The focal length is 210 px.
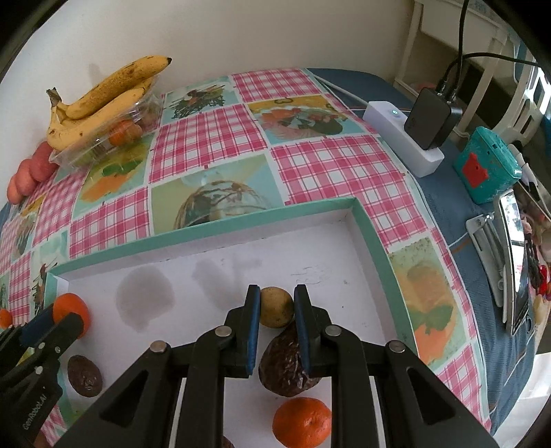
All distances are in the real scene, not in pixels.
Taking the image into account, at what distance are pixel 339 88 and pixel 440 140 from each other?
0.181 m

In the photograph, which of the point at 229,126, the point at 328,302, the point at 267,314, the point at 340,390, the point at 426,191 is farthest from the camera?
the point at 229,126

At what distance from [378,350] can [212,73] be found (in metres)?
0.428

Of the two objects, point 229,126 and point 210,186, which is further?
point 229,126

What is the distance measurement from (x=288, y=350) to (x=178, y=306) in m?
0.084

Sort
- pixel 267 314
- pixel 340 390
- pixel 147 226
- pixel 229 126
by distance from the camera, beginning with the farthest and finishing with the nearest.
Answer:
pixel 229 126 → pixel 147 226 → pixel 267 314 → pixel 340 390

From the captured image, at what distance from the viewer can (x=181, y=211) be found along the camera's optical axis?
6.55 inches

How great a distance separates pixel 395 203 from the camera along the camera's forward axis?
17.3cm

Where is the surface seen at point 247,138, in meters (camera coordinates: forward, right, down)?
(0.198, -0.028, -0.100)

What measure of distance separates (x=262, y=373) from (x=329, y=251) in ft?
0.316

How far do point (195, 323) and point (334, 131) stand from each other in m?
0.226

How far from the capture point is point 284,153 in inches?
7.42

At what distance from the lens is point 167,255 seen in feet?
0.483

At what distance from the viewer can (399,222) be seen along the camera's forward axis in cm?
16.6

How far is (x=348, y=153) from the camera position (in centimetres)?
19.0

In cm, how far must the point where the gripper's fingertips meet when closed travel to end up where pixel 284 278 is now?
1.8

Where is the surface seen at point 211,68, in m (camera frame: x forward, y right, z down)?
(0.274, -0.112, -0.299)

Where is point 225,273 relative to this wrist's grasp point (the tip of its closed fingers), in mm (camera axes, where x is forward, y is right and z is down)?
(17, -36, -10)

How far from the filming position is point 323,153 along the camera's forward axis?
189 millimetres

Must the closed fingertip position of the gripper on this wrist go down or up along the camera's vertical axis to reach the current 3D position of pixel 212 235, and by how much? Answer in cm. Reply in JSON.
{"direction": "up", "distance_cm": 3.7}

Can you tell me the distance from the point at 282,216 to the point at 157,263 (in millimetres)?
104

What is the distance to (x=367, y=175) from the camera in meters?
0.180

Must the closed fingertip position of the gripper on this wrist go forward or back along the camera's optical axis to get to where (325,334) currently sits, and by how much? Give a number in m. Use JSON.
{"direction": "back", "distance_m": 0.056}

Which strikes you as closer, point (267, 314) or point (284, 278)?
point (267, 314)

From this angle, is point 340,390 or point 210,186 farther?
point 210,186

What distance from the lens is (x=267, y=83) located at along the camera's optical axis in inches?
10.77

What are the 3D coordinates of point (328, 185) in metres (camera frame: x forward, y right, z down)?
(0.176, 0.047, -0.044)
